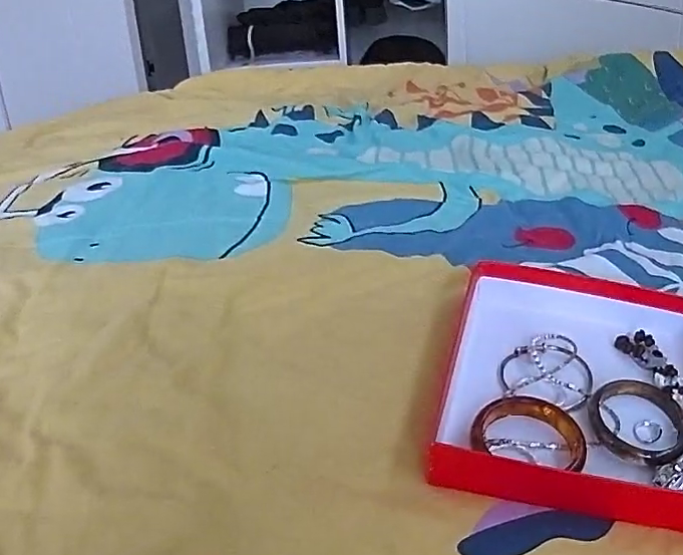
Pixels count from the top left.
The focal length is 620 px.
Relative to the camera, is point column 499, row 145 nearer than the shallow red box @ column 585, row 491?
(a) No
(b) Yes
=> a
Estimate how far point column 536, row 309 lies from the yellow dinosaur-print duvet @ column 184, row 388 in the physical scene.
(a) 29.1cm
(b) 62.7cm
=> a
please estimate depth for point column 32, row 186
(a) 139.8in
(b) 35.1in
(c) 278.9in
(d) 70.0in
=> b
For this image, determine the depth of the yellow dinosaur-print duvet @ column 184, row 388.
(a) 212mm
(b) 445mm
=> b
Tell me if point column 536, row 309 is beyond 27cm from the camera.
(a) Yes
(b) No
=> a
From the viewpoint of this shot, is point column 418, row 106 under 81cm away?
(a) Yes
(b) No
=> b
